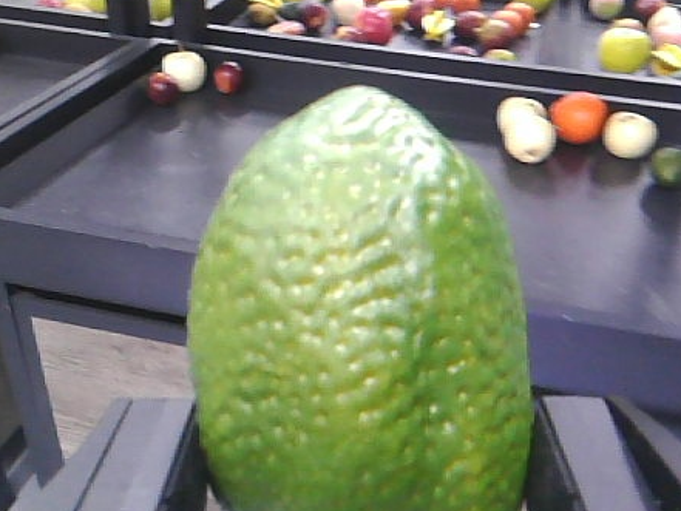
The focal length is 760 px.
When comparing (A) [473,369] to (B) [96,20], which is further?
(B) [96,20]

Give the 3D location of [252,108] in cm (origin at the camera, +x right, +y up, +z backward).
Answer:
(-17.3, 28.9, -149.1)

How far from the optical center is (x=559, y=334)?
33.64 inches

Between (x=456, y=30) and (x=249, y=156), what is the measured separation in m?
1.824

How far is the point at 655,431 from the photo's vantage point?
0.341 ft

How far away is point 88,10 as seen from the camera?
1.805 m

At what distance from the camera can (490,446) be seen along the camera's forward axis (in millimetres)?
108

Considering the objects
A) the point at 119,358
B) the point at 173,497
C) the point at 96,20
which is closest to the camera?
the point at 173,497

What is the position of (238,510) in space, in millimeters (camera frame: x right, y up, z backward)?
(-16, -40, -119)

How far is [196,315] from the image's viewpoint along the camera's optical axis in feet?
0.398

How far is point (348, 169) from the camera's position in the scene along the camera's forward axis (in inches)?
4.46

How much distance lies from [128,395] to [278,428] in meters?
1.197

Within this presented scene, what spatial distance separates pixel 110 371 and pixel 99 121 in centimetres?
45.0

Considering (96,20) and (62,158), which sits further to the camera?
(96,20)

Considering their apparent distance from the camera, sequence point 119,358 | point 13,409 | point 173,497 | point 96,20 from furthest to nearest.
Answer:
point 96,20 → point 13,409 → point 119,358 → point 173,497

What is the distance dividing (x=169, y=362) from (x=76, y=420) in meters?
0.261

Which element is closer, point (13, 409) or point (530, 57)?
point (13, 409)

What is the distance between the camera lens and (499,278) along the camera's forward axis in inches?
4.59

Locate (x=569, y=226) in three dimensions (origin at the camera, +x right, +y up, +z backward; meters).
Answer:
(0.347, 0.045, -1.142)

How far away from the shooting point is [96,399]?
1.254m

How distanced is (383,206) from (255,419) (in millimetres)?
35

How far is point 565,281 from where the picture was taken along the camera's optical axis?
1019 millimetres

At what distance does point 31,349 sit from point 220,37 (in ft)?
2.605
